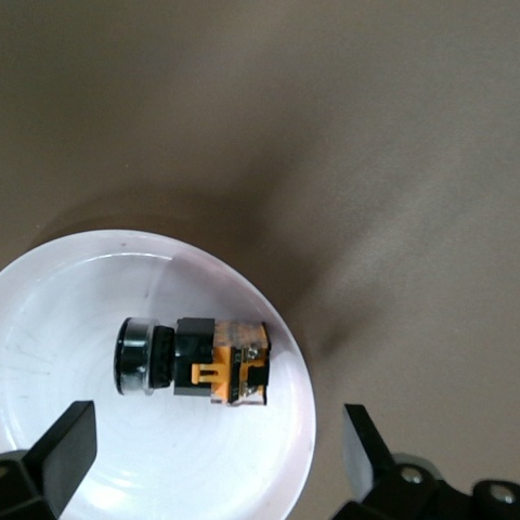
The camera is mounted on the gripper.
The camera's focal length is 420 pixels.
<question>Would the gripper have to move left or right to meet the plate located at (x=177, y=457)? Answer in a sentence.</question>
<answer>Relative to the end effector, the plate located at (x=177, y=457) falls on the left.</answer>
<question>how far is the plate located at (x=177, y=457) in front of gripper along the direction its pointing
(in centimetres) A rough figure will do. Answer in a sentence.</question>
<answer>Ignoring sideways offset, the plate located at (x=177, y=457) is ahead of the fingertips along the approach axis by 5 cm.</answer>
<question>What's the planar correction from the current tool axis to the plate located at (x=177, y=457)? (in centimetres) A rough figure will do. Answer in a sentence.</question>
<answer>To center the plate located at (x=177, y=457) on the tool axis, the gripper moves 3 cm left and 5 cm down.</answer>
